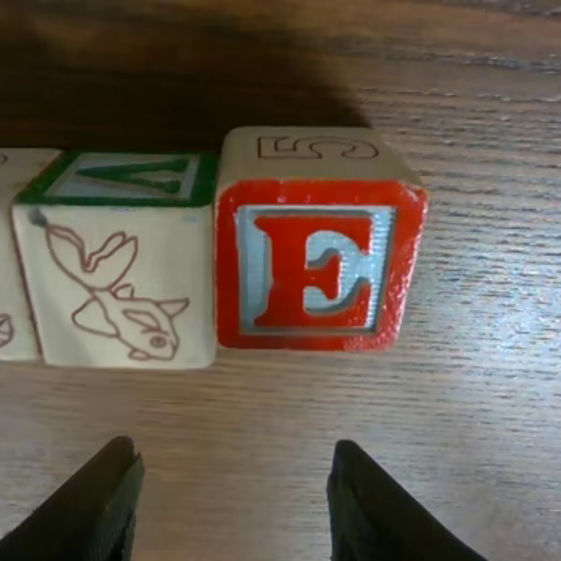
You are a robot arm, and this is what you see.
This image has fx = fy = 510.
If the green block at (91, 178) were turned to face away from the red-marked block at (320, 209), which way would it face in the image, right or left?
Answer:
left
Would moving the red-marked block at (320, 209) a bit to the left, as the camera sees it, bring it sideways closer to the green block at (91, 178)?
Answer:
yes
